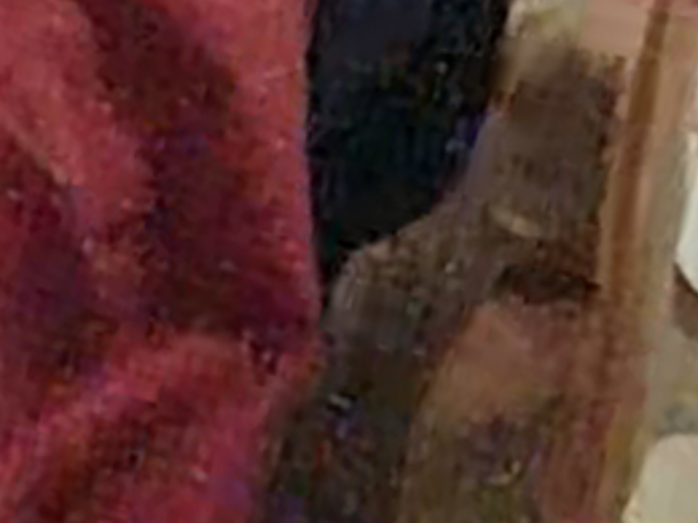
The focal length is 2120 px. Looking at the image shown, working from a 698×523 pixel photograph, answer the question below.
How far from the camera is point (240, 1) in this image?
599 millimetres

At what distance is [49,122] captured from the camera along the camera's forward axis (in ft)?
1.877

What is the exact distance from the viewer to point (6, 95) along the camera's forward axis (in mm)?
570

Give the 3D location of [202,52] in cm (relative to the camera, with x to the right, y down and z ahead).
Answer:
(-4.1, -5.9, 59.0)

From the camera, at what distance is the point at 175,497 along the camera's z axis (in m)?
0.534

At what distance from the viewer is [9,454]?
21.00 inches

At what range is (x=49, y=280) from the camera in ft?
1.848

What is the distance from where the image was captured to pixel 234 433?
547 mm

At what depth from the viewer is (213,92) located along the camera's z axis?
0.588 metres

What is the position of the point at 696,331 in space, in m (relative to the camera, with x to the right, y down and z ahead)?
(0.083, 0.016, 0.519)

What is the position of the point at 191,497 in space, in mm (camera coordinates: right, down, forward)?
(-40, 59, 536)

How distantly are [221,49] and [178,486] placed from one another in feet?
0.426

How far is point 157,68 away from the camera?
1.916 feet
